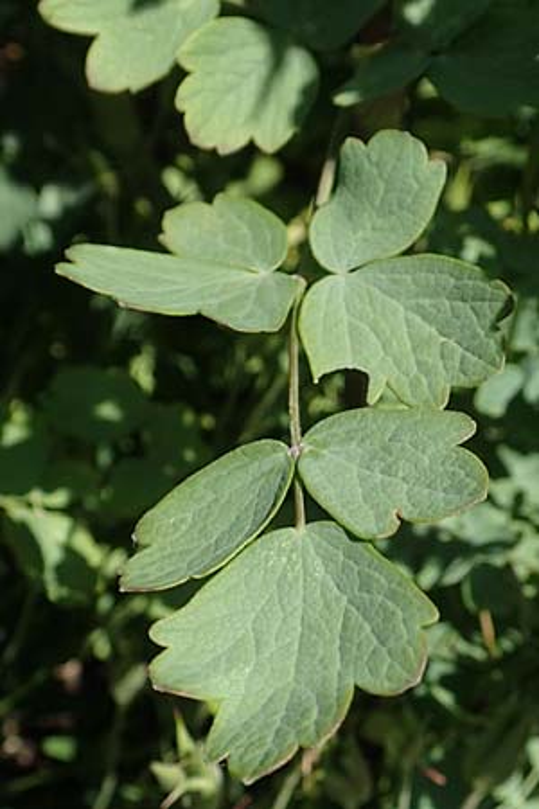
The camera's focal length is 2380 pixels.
What's the minimum gripper opening that fits around the green leaflet at [291, 642]? Roughly is fine. Spell it out.
Answer:
One inch.
Give your best guess for how wide the green plant leaf cluster at [335, 455] is. Roughly is fine. Spell it out.
Answer:
Two inches.
Need depth of the thin green stem at [295, 410] from the camera. Roughly is fine. Spell it out.
Answer:
Ten inches.
How far back from the lens is the green leaflet at [291, 642]? Roughly is fine. Spell it out.
Answer:
Ten inches.
How much is the distance from the green plant leaf cluster at [335, 455] to the green leaflet at [291, 642]? Roughly is fine. Spell it out.
Answer:
One inch.
